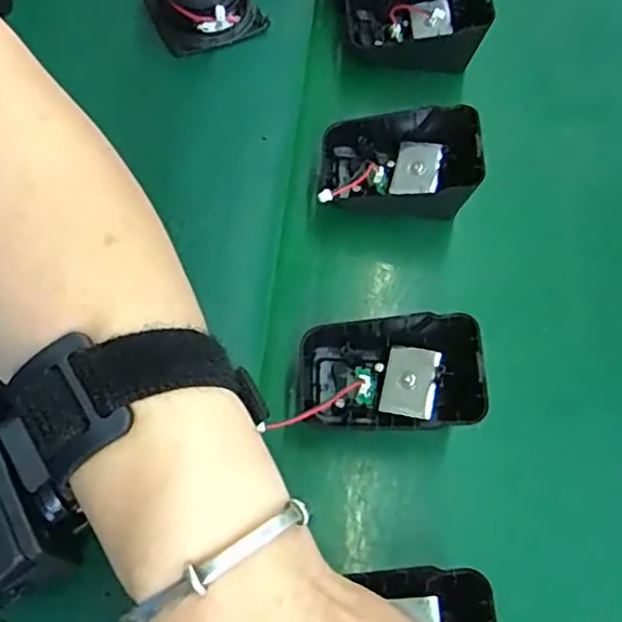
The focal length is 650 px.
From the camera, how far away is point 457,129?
0.290 m

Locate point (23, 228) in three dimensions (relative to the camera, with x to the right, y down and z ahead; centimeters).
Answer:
(-8.7, -2.5, 19.6)

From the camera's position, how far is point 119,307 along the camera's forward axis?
0.643ft

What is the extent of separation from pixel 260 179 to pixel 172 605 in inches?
7.76

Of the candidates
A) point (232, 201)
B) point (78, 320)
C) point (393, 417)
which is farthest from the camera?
point (232, 201)

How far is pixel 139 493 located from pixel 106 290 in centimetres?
6.1

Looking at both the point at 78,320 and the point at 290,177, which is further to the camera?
the point at 290,177

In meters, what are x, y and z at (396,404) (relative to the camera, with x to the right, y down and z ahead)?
(0.033, 0.037, 0.255)

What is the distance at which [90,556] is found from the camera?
22.4 centimetres

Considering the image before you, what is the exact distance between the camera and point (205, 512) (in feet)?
0.579

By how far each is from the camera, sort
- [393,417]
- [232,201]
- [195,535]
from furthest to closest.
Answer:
[232,201] > [393,417] > [195,535]

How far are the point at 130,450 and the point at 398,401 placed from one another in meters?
0.112

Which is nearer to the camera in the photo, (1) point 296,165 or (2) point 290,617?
(2) point 290,617

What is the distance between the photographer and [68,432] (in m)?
0.182

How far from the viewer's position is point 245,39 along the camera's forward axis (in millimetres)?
334

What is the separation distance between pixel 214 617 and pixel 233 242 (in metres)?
0.174

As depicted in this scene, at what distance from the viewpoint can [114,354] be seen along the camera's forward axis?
7.39 inches

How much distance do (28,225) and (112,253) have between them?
0.99 inches

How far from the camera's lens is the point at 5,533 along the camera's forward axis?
7.75 inches

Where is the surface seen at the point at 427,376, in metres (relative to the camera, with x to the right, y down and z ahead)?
(0.046, 0.026, 0.258)

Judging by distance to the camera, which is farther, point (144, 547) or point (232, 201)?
point (232, 201)

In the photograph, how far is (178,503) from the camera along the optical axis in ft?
0.578
